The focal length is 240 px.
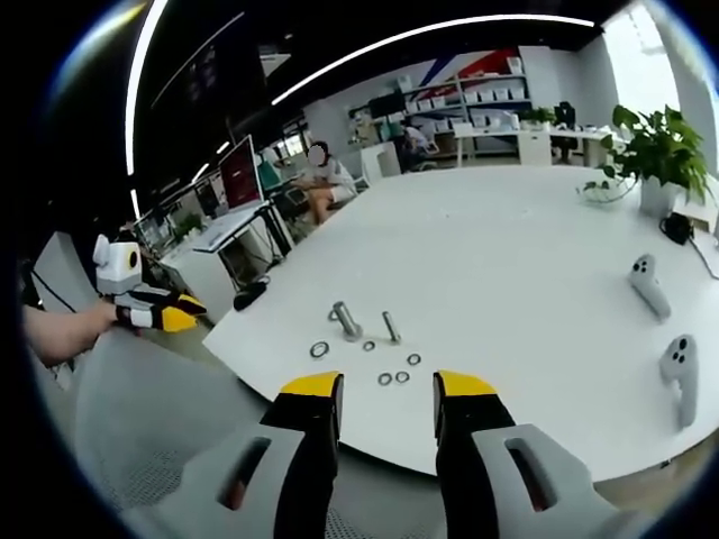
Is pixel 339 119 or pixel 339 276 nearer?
pixel 339 276

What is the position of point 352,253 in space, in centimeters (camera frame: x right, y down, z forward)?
(-6.8, -4.4, 61.9)

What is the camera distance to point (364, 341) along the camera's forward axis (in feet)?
1.174

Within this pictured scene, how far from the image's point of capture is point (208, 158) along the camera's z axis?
388.4 centimetres

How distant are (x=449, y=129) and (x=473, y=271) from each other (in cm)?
495.8

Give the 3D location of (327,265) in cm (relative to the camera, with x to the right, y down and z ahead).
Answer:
(-13.0, -1.2, 60.5)

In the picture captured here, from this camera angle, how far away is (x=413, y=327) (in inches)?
13.90

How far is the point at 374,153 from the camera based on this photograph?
135.51 inches

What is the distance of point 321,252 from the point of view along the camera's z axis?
0.688m

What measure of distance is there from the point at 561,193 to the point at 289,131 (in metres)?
5.672

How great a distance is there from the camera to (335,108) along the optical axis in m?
4.574

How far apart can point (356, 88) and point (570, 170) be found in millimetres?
5288

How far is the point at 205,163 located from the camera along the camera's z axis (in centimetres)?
391.9

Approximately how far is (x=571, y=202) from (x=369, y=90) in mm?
5416

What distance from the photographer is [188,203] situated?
11.953 feet

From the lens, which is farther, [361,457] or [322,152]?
[322,152]

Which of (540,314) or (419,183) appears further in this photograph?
(419,183)
